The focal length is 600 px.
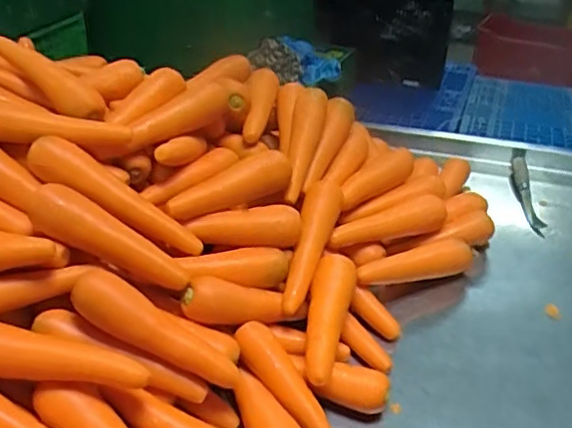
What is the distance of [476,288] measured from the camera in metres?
0.857

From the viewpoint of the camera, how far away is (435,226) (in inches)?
35.37

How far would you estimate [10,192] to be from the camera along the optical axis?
69.8 centimetres

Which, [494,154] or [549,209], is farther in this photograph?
[494,154]

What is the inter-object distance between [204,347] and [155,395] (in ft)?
0.229

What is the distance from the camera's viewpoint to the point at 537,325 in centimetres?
77.4

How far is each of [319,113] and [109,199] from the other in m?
0.359

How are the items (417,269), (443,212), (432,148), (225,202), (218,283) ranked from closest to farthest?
(218,283), (225,202), (417,269), (443,212), (432,148)

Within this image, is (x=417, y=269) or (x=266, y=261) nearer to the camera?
(x=266, y=261)

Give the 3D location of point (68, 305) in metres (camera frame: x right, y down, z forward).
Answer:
(-0.227, 0.095, 0.629)

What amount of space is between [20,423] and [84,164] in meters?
0.305

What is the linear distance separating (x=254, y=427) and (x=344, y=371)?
0.128 metres

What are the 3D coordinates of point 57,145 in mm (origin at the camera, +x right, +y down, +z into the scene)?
(-272, -81, 718)

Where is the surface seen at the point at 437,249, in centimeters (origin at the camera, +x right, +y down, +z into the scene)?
(21.6, 5.0, 85.7)

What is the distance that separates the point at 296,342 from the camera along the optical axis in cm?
71.2

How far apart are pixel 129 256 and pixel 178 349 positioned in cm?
12.1

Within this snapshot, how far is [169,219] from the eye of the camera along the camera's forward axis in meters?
0.715

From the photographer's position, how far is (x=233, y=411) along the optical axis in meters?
0.634

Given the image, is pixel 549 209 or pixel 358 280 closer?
pixel 358 280

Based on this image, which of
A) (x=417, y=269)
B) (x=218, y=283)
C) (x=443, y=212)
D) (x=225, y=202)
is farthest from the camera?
(x=443, y=212)

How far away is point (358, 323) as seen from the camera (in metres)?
0.743

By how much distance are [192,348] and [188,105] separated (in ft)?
1.178

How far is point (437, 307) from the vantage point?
0.839 m
